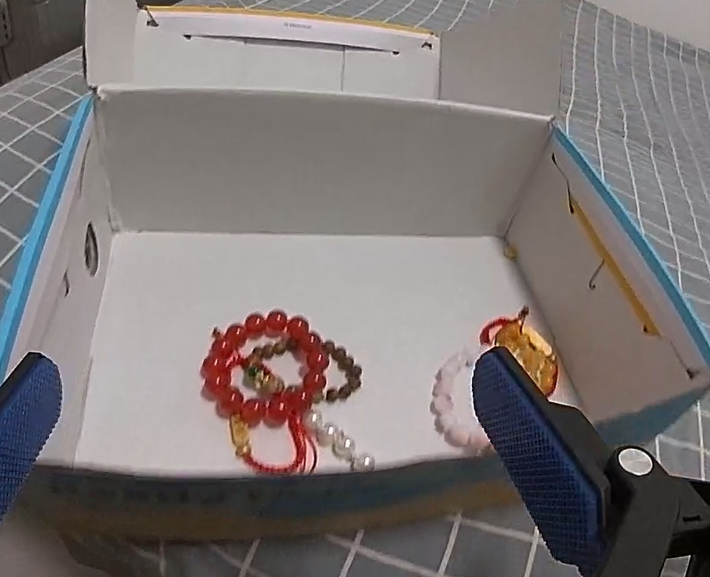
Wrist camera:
> How far does the camera sit from point (x=378, y=253)?
Maybe 39.8 centimeters.
> Depth reading at point (x=332, y=297)?
It's about 35.9 centimeters away.
> What's the z-distance of point (x=558, y=501) from the camera?
That's 8.0 centimeters.
> Is the distance from the camera to point (x=96, y=29) greater than the distance to point (x=492, y=361)? Reply YES or NO.
YES
> Camera-to-point (x=96, y=319) range?
29.9 centimeters.
> Based on this photo, what's the distance between point (x=332, y=297) and point (x=96, y=29)?
Best guess: 24.8 centimeters.
